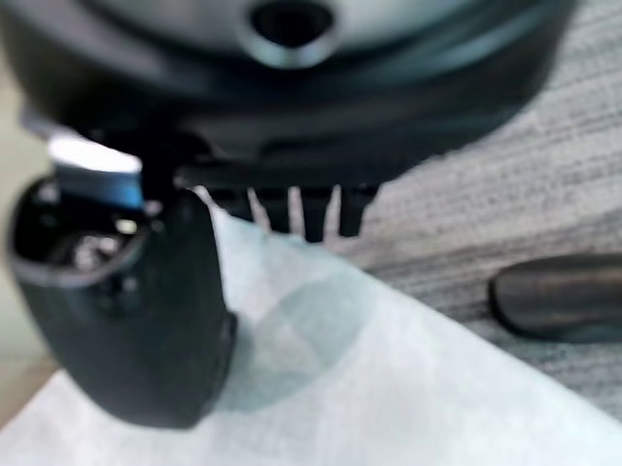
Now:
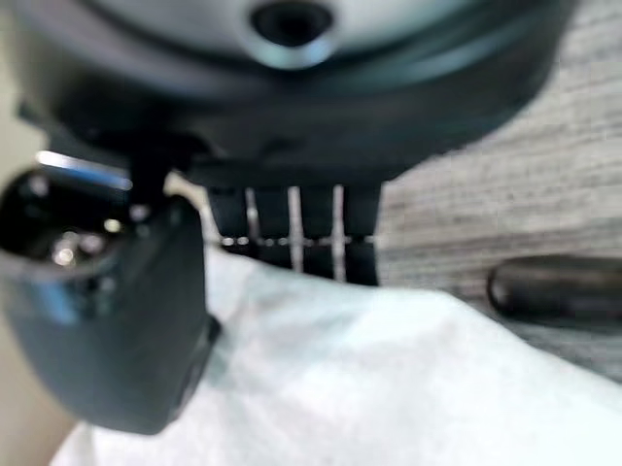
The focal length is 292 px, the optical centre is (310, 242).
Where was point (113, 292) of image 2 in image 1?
on the gripper
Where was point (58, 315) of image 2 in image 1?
moved
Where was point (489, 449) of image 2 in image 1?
out of view
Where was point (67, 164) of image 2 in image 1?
moved
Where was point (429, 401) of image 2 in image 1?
out of view
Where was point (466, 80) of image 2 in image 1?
on the gripper
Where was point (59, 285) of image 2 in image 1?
moved
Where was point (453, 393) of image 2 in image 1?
out of view
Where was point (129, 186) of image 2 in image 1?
on the gripper
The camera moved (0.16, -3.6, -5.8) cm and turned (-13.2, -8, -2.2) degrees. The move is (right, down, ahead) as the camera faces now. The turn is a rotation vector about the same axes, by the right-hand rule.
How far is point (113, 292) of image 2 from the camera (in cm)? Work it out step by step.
In image 1: it moves with the camera, so can't triangulate
Depth by eye ≈ 6.4 cm
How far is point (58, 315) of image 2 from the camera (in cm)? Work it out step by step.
In image 1: it moved, so can't triangulate
Depth by eye ≈ 6.1 cm
